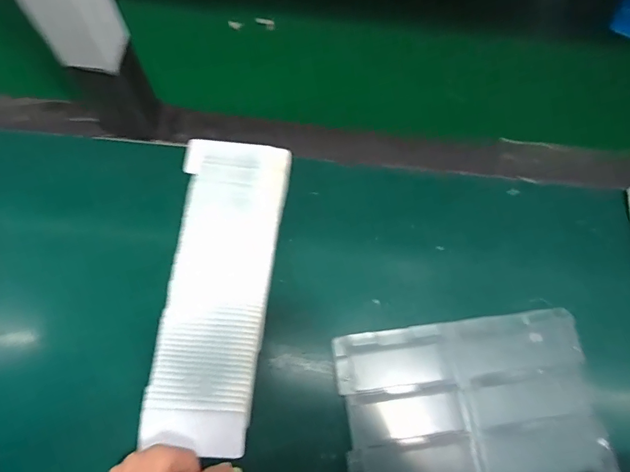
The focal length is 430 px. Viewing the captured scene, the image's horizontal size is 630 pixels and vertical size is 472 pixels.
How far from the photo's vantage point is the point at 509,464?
0.321m

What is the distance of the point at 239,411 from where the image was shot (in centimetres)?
33.7

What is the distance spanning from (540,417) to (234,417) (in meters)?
0.247

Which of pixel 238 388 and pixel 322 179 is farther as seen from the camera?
pixel 322 179

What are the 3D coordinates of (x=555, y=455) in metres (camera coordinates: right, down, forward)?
(0.189, 0.174, 0.322)

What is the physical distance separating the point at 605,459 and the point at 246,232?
0.344m

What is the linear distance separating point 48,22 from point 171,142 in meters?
0.147

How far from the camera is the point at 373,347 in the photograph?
0.352 metres

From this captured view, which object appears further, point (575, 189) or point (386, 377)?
point (575, 189)

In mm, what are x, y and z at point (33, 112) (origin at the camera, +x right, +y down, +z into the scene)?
(-290, -126, 456)

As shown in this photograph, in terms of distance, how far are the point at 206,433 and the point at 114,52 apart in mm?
312

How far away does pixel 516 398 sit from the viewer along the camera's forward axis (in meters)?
0.337

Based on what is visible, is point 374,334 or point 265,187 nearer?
point 374,334

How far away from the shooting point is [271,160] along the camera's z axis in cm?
40.5

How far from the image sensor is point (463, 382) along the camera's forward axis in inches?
13.54

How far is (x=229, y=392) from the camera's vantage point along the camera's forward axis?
0.342m

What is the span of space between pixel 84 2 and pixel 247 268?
22.6 centimetres

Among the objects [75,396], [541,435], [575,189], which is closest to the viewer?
[541,435]

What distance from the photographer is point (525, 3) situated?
108.7cm

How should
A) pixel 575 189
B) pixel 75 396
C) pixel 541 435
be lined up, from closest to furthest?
pixel 541 435
pixel 575 189
pixel 75 396

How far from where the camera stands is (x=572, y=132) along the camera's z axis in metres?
0.974

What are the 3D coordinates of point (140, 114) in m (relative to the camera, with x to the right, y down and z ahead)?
(-0.170, -0.118, 0.430)

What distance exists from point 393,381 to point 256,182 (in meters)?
0.212
